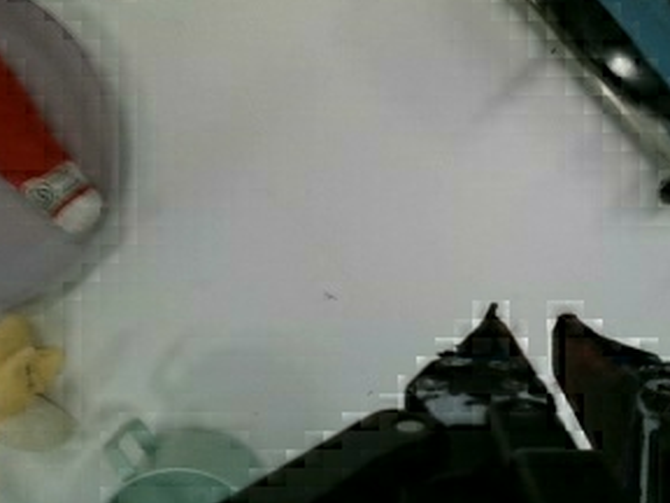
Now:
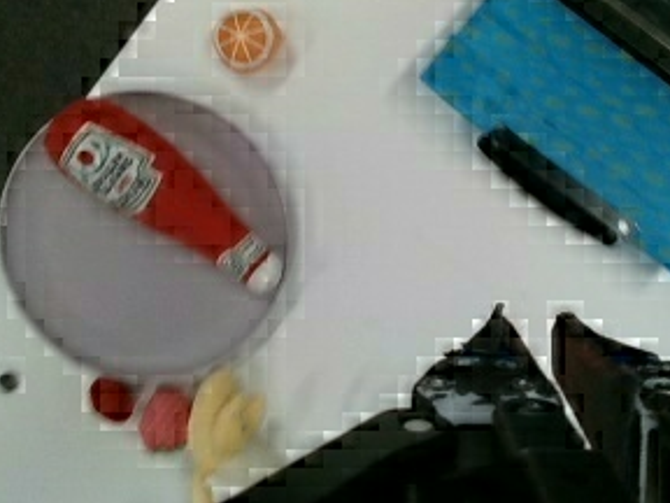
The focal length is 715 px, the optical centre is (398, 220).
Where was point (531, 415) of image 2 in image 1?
on the gripper
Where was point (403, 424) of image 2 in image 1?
on the gripper
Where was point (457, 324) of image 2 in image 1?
hidden
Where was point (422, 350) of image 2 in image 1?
hidden
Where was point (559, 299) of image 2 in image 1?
out of view
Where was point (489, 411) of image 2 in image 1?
on the gripper
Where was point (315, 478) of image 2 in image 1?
on the gripper
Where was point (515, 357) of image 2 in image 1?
on the gripper
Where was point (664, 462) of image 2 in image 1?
on the gripper
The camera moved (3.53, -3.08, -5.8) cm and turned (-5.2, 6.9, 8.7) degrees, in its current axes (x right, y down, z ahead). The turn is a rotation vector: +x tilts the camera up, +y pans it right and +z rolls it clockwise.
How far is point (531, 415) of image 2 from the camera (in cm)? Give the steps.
Match in image 1: it moves with the camera, so can't triangulate
Depth ≈ 11.1 cm
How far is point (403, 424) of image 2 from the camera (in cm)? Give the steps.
Match in image 1: it moves with the camera, so can't triangulate
Depth ≈ 10.7 cm
